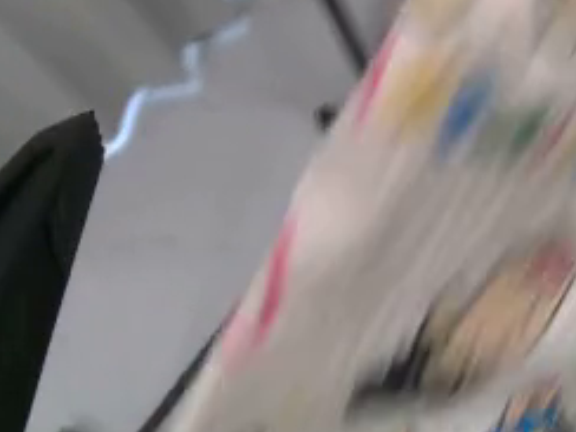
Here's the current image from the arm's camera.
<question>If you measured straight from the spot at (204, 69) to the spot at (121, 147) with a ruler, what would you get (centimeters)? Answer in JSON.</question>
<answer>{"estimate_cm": 23.7}</answer>
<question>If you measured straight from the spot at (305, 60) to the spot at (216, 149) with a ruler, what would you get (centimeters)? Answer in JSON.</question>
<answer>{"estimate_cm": 25.6}</answer>
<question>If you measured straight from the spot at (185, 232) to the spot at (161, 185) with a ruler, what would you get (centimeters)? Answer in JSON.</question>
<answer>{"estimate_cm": 13.4}</answer>
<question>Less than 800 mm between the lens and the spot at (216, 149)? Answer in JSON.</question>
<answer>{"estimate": false}</answer>
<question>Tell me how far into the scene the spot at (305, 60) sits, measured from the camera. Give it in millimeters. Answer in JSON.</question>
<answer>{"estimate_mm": 1526}</answer>
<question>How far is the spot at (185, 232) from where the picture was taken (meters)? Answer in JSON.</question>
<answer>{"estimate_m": 1.417}</answer>
